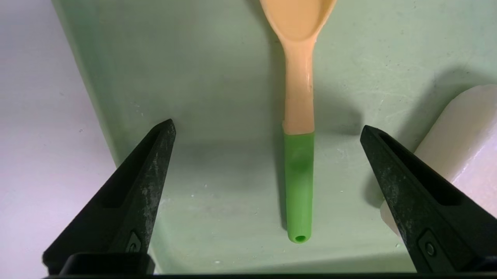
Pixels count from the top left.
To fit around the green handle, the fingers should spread 1.3 cm.
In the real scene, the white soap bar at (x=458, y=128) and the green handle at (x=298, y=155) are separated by 7.1 cm, point to point.
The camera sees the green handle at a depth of 11.2 cm.
